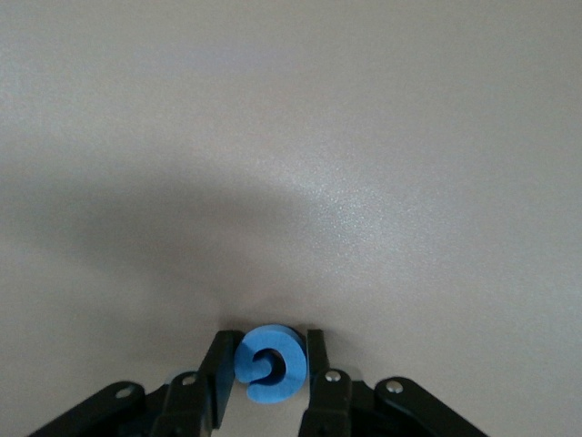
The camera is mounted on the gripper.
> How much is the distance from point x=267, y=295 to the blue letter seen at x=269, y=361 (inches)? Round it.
About 1 inch
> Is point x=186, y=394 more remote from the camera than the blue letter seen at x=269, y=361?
No
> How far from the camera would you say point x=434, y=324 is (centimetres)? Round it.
About 16 centimetres
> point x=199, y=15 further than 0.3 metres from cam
No
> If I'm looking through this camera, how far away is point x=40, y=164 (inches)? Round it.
About 6 inches
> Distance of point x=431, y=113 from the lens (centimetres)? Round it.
About 16 centimetres
